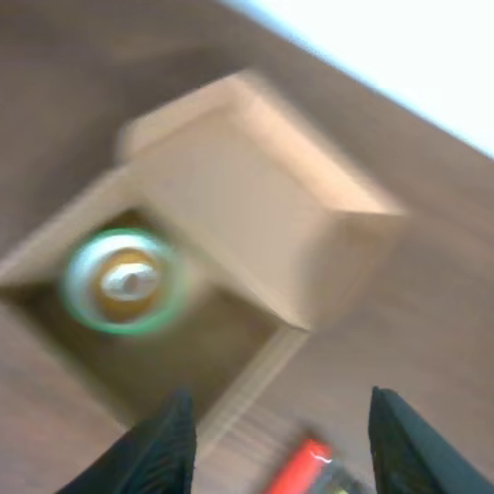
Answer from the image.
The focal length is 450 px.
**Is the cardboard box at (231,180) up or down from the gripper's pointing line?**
down

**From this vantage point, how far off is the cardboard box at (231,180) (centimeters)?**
37.6

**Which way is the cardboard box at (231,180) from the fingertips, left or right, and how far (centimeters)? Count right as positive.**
-4.7

